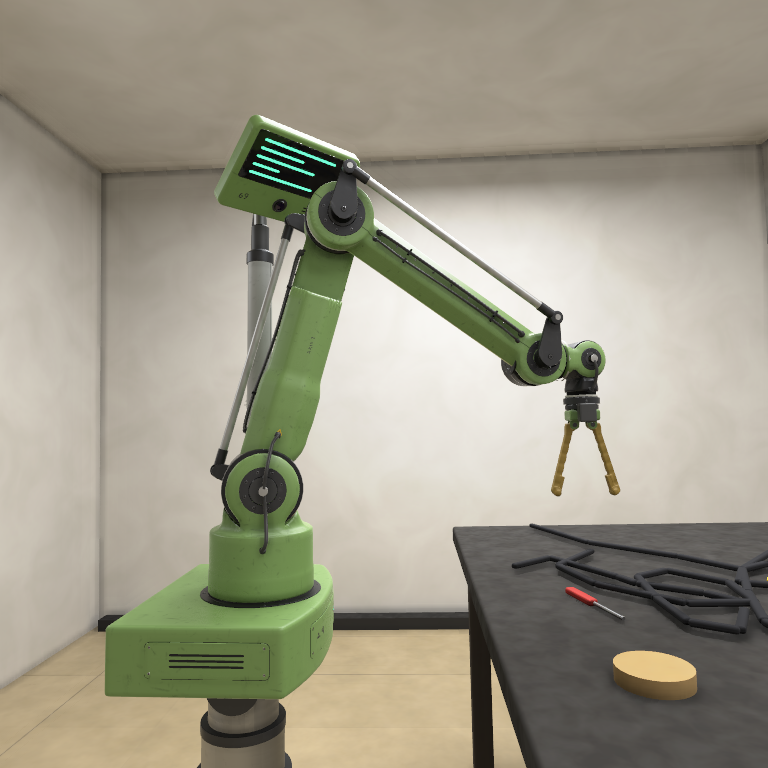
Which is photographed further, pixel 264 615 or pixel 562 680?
pixel 264 615

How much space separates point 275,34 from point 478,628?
222.1 cm

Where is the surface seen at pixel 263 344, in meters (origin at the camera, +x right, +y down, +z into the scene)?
(-0.252, -0.083, 1.255)

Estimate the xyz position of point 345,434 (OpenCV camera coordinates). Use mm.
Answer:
(-212, 278, 3300)

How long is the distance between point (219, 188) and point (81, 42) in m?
1.665

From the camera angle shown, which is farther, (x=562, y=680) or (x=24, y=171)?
(x=24, y=171)

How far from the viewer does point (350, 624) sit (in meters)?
3.135

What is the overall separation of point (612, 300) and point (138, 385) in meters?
2.671

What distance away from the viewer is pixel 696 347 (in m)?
3.233

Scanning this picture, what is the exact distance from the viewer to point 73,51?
2331 mm

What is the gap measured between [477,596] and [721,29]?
7.738ft

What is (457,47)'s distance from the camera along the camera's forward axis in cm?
236.1

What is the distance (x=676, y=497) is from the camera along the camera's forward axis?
10.473ft

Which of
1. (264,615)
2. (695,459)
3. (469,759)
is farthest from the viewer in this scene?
(695,459)

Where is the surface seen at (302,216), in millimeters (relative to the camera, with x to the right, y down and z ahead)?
(-158, -325, 1164)

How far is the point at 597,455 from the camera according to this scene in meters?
3.225

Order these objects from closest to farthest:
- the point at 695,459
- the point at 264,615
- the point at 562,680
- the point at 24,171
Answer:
1. the point at 562,680
2. the point at 264,615
3. the point at 24,171
4. the point at 695,459

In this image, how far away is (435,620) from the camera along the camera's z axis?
311.5 centimetres

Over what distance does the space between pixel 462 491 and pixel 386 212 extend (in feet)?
5.257

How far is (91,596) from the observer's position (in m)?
3.237

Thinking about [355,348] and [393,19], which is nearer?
[393,19]

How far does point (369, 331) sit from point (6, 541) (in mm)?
1970

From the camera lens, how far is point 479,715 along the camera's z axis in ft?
5.995
